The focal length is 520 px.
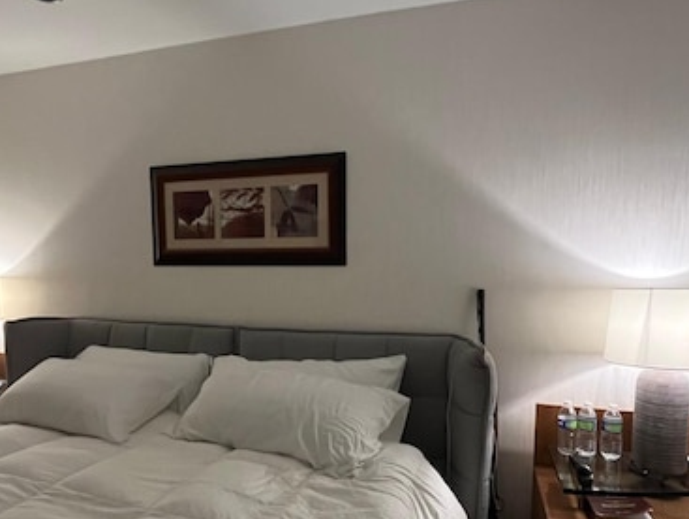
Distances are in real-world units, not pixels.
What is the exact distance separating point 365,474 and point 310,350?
763mm

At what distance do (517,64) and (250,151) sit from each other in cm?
120

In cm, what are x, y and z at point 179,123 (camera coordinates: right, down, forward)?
(-83, -66, 261)

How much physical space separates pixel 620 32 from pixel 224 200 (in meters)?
1.76

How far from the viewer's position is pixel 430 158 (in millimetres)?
2254

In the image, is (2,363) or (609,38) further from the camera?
(2,363)

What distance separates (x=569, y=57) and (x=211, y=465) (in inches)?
78.4

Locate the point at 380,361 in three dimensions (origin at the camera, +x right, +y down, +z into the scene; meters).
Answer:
(0.14, 0.42, 2.06)

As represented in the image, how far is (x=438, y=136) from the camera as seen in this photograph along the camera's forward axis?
2.25m

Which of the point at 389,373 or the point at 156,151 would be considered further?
the point at 156,151

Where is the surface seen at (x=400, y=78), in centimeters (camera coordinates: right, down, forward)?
(23, -75, 230)

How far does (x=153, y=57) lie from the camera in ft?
8.74

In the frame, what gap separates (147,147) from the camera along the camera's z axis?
2667 millimetres

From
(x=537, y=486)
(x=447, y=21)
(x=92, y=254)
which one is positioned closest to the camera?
(x=537, y=486)

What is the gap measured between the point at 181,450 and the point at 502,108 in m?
1.80

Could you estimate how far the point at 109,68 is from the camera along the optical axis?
274 centimetres

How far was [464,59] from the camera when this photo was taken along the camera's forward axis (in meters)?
2.23

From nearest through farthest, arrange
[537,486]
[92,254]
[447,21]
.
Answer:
[537,486]
[447,21]
[92,254]

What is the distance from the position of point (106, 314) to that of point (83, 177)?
0.75m

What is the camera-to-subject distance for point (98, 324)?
2580 millimetres

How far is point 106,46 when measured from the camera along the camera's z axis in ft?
8.63

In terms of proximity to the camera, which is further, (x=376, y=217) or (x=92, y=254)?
(x=92, y=254)

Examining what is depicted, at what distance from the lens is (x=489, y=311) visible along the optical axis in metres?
2.16
